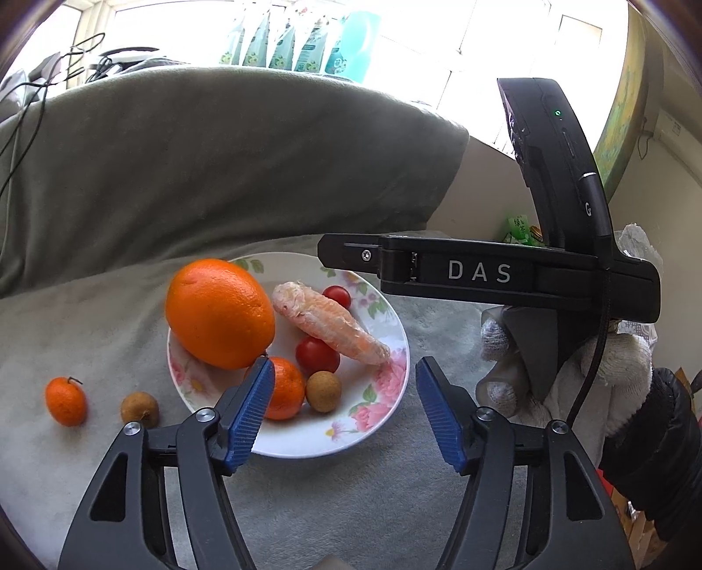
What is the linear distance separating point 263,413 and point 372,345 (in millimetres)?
96

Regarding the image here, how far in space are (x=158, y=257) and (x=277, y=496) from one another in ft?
0.879

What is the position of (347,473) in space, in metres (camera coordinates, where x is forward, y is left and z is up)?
(0.148, -0.001, -0.119)

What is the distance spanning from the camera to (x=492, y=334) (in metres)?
0.125

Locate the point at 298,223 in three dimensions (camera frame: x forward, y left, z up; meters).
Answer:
(0.330, 0.060, 0.086)

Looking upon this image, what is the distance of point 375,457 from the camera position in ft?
0.528

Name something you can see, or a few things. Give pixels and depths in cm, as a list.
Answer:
- flowered plate (306, 443): 13.7 cm
- longan (324, 391): 16.2 cm
- peeled pomelo segment (328, 322): 17.7 cm
- small tangerine (284, 388): 14.9 cm

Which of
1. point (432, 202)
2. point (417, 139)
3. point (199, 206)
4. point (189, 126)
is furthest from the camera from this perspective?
point (432, 202)

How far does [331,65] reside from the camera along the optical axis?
0.468 meters

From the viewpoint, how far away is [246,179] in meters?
0.259

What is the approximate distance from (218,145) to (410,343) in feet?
0.886

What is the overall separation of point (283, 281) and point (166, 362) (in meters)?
0.125

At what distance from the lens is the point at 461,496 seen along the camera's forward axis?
0.143 meters

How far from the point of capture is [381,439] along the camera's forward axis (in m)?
0.172

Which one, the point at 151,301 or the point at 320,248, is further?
the point at 151,301

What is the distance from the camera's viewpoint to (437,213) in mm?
476

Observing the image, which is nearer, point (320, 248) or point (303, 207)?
point (320, 248)

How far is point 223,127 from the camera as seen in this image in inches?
8.12
